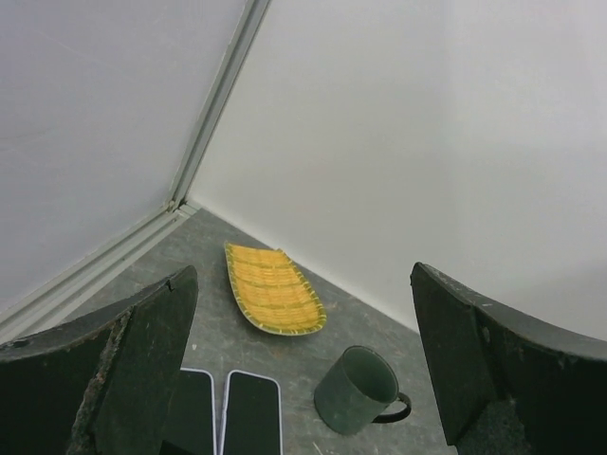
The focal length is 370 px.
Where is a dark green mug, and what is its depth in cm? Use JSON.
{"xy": [361, 370], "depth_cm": 54.0}
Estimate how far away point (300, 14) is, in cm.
64.5
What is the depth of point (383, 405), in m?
0.47
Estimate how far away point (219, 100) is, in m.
0.71
